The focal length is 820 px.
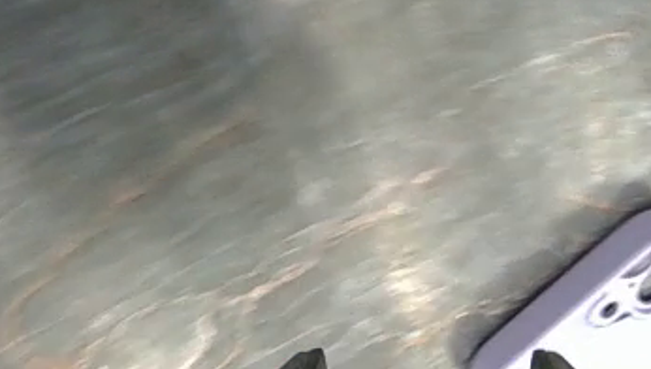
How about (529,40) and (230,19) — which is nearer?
(230,19)

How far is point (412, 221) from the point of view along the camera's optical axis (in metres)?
0.182

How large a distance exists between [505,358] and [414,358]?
0.079ft

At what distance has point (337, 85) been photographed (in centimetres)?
15.5

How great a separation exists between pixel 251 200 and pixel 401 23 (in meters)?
0.045

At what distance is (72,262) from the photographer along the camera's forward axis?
15.8cm

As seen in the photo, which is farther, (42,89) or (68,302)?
(68,302)

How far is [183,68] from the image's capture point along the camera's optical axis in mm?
143

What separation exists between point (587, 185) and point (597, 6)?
4.8 centimetres

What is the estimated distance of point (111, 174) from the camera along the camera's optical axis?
15.0cm

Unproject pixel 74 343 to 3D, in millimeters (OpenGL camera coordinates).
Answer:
(-50, -32, -168)

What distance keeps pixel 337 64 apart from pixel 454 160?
0.038 m

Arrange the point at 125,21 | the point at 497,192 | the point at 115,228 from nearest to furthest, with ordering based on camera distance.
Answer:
1. the point at 125,21
2. the point at 115,228
3. the point at 497,192

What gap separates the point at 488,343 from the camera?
21.4 cm

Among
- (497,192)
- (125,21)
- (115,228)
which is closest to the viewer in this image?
(125,21)

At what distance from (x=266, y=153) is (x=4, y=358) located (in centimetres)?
6.5

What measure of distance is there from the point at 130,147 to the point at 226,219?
0.025m

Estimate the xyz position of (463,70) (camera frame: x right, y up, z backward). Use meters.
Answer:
(0.028, 0.022, -0.163)

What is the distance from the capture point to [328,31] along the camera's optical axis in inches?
5.85

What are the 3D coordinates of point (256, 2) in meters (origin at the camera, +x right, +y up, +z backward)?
(-0.011, 0.030, -0.141)

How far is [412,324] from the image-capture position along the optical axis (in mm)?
201

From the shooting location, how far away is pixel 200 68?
14.4cm
